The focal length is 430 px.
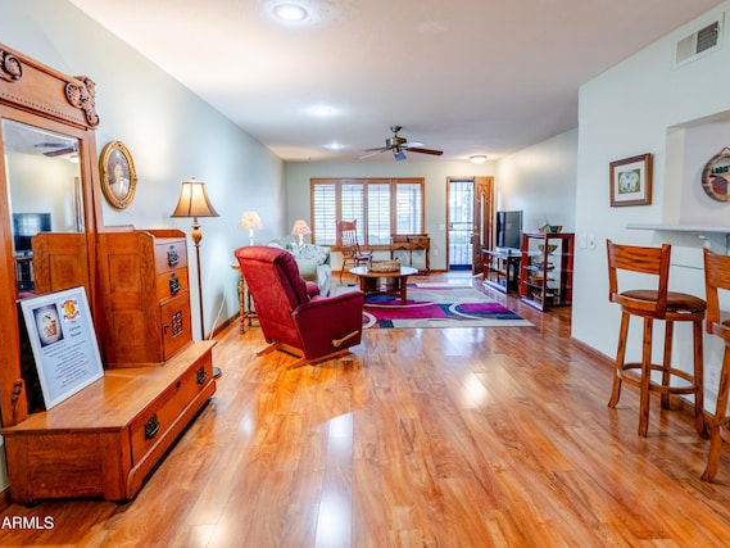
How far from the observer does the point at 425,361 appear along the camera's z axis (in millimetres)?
3744

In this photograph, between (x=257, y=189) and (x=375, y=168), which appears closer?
(x=257, y=189)

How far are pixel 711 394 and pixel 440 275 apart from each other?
21.8 feet

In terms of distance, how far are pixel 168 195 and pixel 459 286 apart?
5.21 m

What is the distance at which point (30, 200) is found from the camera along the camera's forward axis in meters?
2.02

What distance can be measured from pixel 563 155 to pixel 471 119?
182 cm

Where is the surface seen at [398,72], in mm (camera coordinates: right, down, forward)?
(283, -1696, 3583)

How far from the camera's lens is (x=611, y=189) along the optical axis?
11.5ft

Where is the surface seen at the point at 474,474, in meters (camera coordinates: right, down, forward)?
(0.53, 0.97, 2.07)

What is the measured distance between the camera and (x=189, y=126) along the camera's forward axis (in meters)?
4.12

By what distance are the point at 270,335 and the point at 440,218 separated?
636cm

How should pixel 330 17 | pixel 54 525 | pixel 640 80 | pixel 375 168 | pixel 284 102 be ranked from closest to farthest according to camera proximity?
pixel 54 525 → pixel 330 17 → pixel 640 80 → pixel 284 102 → pixel 375 168

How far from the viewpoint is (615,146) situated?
137 inches

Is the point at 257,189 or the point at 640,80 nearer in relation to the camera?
the point at 640,80

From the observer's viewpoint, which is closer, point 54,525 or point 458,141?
point 54,525

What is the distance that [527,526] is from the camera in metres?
1.70

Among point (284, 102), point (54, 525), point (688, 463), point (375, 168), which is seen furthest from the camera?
point (375, 168)

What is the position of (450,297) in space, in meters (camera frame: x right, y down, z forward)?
(1.35, 0.36, 6.64)

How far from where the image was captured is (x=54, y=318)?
207cm

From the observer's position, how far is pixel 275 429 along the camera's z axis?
2.57 m

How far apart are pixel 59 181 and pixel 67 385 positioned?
3.37 ft

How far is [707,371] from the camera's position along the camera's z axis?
257 centimetres

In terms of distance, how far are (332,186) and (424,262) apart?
103 inches
